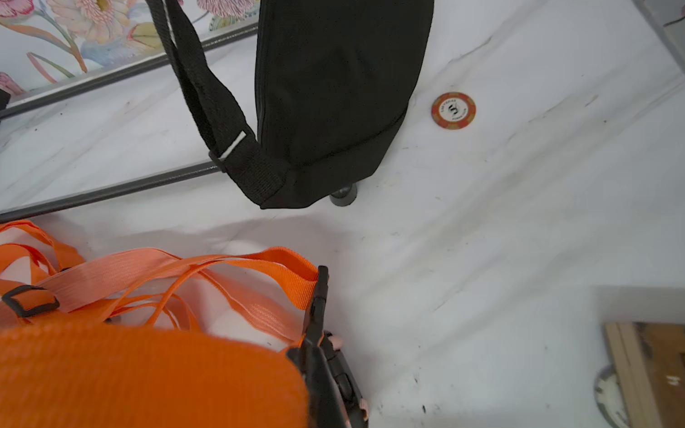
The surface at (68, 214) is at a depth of 35.1 cm.
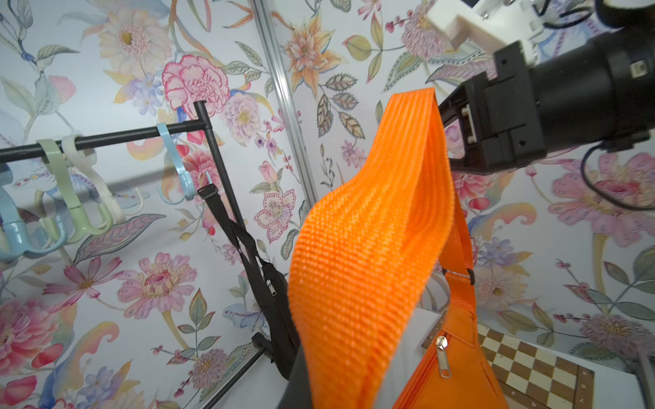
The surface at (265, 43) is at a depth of 71.1 cm.
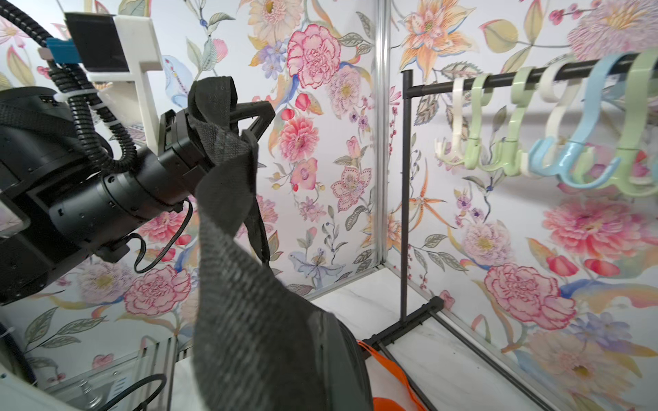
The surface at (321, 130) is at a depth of 69.0 cm.
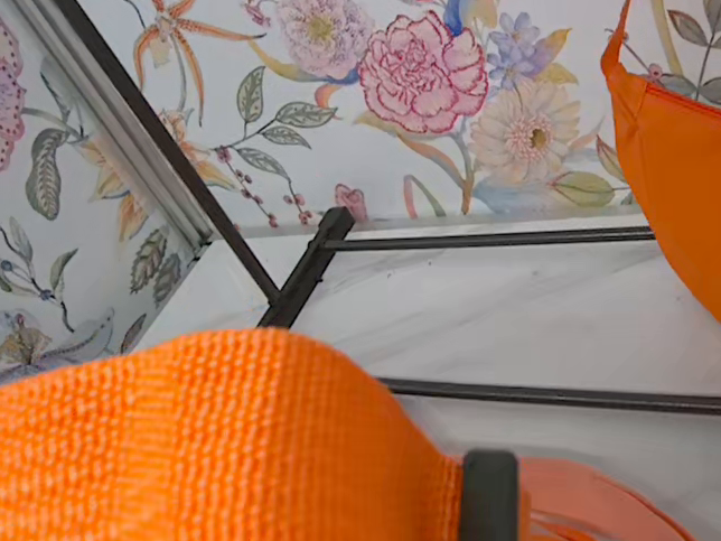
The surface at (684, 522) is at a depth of 48.9 cm.
